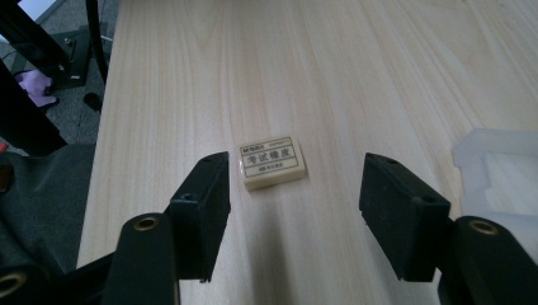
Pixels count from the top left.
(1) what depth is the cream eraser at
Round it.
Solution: Approx. 6 inches.
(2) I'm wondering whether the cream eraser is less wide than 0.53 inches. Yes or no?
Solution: No.
